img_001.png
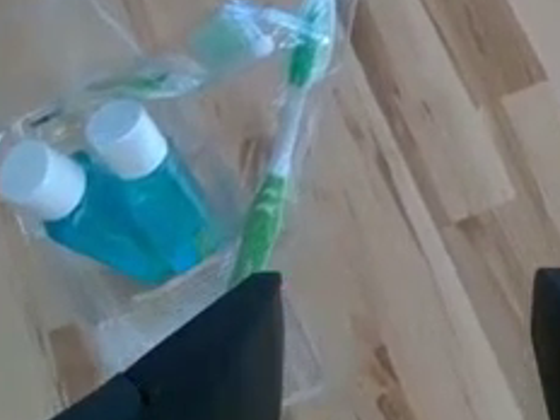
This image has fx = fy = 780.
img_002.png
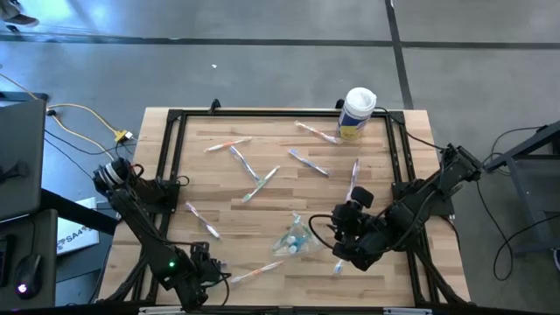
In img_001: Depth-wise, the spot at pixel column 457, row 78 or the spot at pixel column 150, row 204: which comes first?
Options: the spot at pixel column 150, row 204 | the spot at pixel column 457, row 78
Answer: the spot at pixel column 150, row 204
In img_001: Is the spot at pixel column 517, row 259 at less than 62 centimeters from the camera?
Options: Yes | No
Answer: Yes
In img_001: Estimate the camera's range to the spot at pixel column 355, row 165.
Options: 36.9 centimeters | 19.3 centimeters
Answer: 36.9 centimeters
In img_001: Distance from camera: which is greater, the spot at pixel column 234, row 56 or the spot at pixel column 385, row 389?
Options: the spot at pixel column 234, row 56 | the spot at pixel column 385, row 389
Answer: the spot at pixel column 385, row 389
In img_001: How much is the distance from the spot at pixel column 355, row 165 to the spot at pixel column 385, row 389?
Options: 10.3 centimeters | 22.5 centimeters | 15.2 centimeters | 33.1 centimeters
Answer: 10.3 centimeters
